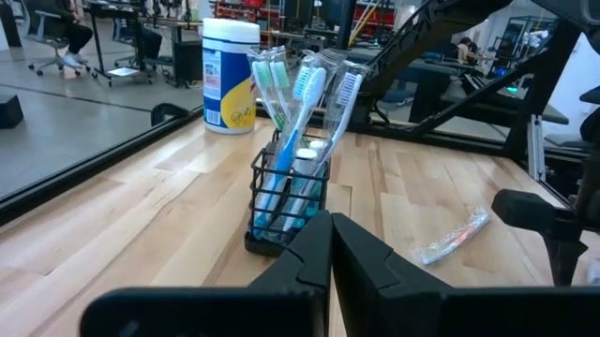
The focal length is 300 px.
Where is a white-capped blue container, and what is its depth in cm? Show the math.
Pixel: (230, 36)
Edge pixels: (231, 20), (231, 133)
Size in the image = 133 − 20 = 113 px
Actual size ≈ 23.1 cm
Depth = focal length × actual size / size in the image = 300 × 23.1 / 113 = 61.3 cm
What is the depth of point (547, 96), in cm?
68.8
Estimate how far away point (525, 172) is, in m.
0.700
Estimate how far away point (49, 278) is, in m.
0.298
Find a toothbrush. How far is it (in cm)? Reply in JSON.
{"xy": [309, 85], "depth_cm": 28.0}
